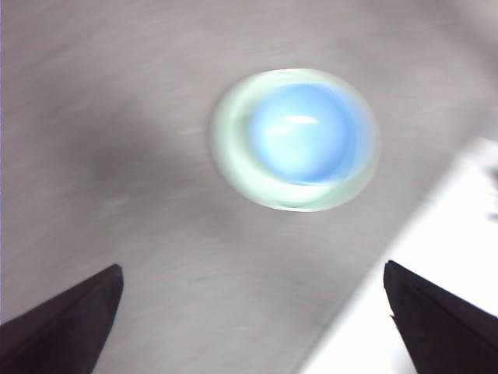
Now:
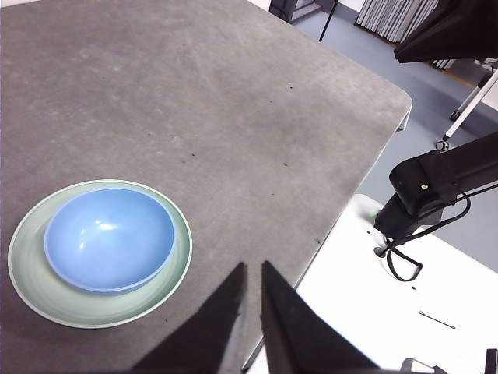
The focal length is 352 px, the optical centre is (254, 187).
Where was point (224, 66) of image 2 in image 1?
out of view
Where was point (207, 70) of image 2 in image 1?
out of view
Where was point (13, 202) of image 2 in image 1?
[106, 145]
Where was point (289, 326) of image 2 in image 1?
on the gripper
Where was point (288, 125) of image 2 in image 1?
[399, 36]
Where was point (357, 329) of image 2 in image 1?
hidden
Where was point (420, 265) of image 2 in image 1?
out of view
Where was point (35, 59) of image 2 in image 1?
out of view
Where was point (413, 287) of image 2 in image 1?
out of view
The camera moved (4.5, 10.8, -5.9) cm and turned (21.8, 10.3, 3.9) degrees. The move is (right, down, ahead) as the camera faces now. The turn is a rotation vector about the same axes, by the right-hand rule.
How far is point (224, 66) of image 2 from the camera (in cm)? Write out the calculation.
Match in image 1: out of view, so can't triangulate
Depth ≈ 80.0 cm
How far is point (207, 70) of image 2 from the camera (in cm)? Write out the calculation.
Match in image 1: out of view, so can't triangulate
Depth ≈ 76.9 cm
